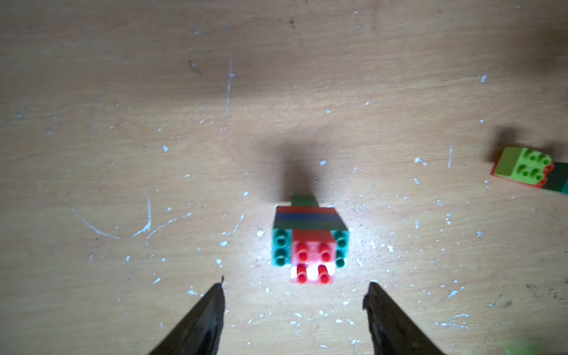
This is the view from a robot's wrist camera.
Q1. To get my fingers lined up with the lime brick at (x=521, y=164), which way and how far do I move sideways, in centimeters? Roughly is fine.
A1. right 26 centimeters

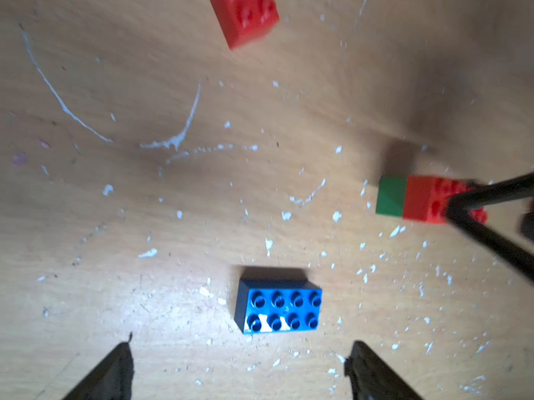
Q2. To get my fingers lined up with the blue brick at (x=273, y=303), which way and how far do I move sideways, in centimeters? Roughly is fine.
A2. right 3 centimeters

